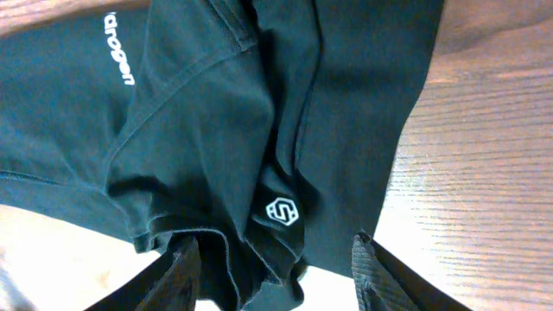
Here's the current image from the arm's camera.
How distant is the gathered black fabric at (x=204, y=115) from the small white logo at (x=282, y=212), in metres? 0.08 m
